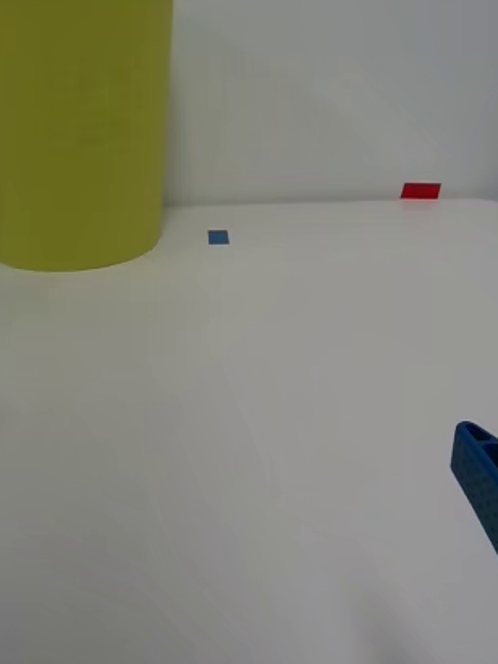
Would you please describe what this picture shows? The picture shows a white surface with a large yellow-green rounded object, a small blue square, a red patch near the back, and part of a blue gripper finger at the right edge.
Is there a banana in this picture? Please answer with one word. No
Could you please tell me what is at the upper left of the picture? It is a large, yellow-green object with a smooth, rounded shape, like a cylindrical container.
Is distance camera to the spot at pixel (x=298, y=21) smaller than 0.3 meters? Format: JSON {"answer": false}
